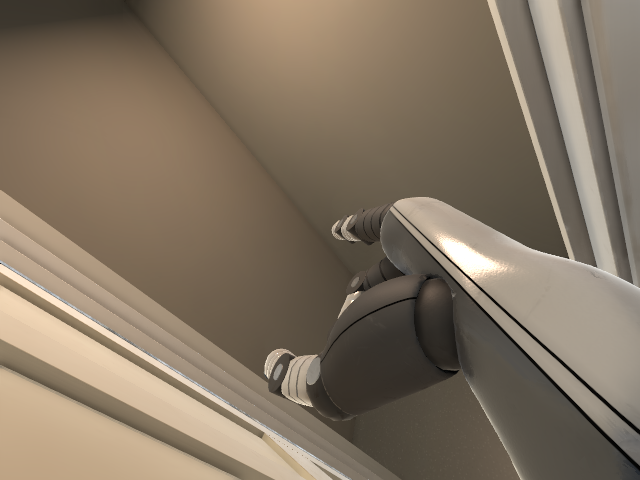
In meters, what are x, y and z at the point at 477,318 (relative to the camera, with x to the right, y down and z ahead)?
(0.044, 0.022, 0.081)

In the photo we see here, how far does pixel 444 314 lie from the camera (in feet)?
0.304

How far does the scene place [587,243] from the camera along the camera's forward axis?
0.698 feet

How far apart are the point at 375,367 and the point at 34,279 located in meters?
0.708

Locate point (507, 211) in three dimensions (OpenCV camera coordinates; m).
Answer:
(0.977, -0.148, 1.507)

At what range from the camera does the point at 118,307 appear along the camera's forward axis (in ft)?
2.113

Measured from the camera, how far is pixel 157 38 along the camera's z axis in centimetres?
137.8

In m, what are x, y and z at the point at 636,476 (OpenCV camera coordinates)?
(0.056, 0.042, 0.051)

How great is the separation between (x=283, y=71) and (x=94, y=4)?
796 mm

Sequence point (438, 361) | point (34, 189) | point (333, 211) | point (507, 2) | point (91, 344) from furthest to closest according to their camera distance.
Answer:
point (333, 211) → point (34, 189) → point (91, 344) → point (507, 2) → point (438, 361)

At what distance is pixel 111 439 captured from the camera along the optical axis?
8.53 inches

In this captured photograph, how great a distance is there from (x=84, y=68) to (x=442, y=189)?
5.335 feet

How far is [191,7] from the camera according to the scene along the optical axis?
4.120 ft

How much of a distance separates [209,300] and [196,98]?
102.3cm

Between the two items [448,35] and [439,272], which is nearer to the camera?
[439,272]

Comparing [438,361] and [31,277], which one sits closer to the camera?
[438,361]

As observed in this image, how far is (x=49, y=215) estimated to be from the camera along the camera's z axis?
0.863 meters

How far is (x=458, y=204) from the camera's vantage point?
1.551 metres

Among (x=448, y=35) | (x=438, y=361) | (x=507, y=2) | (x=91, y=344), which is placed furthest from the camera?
(x=448, y=35)

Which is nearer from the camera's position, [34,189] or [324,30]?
[34,189]

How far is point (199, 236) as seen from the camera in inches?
48.71

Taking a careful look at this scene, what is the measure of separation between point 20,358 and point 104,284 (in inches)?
20.36
